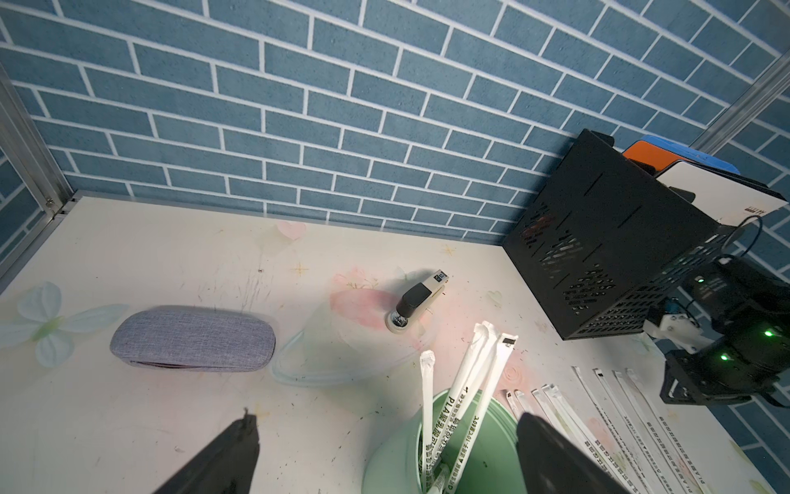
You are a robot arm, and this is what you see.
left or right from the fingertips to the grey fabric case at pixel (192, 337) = Left.
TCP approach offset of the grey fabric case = 18cm.
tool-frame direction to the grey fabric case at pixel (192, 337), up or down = Down.
